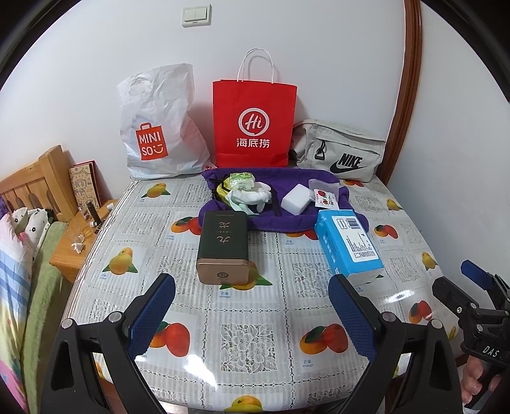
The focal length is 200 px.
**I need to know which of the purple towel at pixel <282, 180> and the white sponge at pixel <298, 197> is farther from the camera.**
The purple towel

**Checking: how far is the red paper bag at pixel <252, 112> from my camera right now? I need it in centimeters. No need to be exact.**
Around 48 cm

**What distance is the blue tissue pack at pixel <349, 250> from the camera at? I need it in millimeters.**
Around 313 mm

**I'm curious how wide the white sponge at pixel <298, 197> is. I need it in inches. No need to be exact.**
Around 2 in

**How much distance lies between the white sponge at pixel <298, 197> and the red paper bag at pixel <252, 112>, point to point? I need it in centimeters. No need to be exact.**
Around 27 cm

